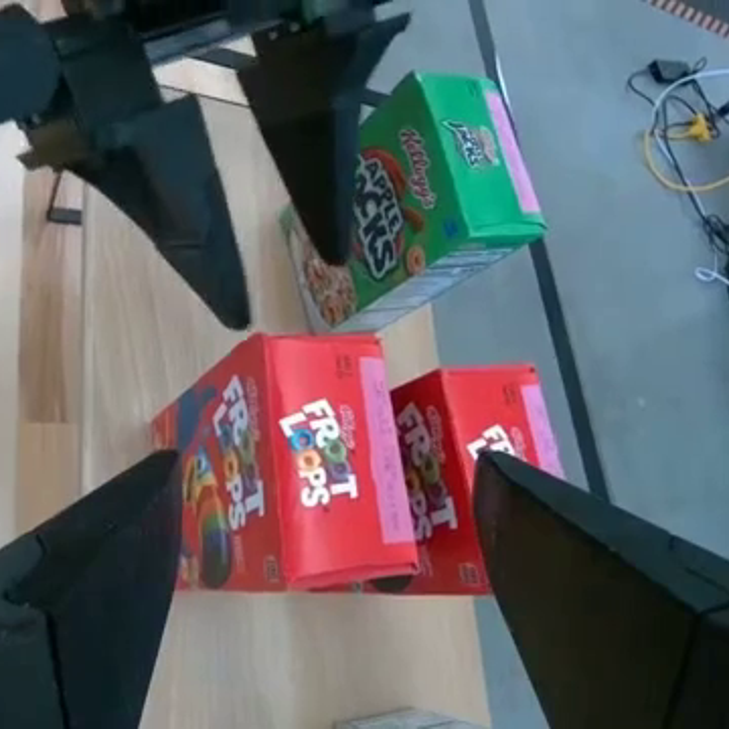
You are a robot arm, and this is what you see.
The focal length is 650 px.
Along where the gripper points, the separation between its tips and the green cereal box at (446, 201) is 0.160 m.
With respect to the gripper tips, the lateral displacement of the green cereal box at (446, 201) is 0.057 m right.
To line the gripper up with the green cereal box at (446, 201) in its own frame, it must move 0.028 m up.
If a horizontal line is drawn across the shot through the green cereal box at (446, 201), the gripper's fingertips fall below it.
